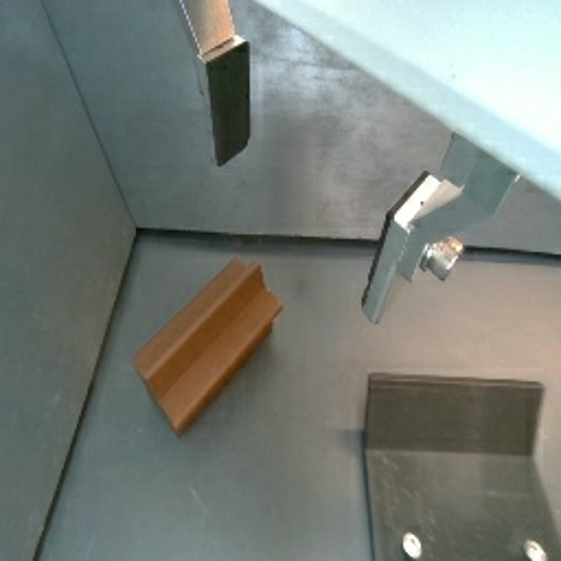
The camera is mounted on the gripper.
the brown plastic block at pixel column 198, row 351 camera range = 24 cm
